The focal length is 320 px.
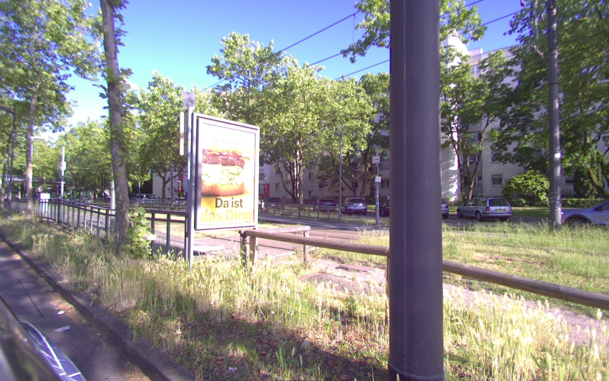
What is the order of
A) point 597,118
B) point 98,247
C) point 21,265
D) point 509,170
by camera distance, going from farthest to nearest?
point 509,170
point 597,118
point 98,247
point 21,265

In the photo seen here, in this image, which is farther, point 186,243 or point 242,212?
point 186,243

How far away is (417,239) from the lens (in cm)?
1009

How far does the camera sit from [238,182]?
5938 millimetres

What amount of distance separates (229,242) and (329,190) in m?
42.8

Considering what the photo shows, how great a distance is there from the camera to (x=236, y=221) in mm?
5911

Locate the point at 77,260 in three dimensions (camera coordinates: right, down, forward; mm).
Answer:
(-4642, 1444, 6598)

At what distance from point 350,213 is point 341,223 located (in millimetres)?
10475

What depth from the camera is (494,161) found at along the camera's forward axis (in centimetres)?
4196

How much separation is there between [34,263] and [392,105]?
7555 mm

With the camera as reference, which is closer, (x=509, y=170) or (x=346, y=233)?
(x=346, y=233)

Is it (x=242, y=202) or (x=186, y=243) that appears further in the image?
(x=186, y=243)

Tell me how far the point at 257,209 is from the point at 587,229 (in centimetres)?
1119

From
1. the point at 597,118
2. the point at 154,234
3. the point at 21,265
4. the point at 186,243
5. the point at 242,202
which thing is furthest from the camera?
the point at 597,118

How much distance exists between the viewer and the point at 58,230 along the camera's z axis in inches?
440

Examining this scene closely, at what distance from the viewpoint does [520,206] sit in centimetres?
3231

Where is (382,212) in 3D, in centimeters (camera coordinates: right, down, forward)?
(645, 176, 2472)

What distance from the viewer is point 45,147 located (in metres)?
62.5

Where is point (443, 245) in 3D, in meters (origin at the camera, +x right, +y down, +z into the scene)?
(3.95, 1.49, 8.68)

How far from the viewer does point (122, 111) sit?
5488 mm

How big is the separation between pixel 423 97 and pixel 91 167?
214 ft

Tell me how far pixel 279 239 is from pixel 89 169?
57990 millimetres

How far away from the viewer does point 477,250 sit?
747 cm
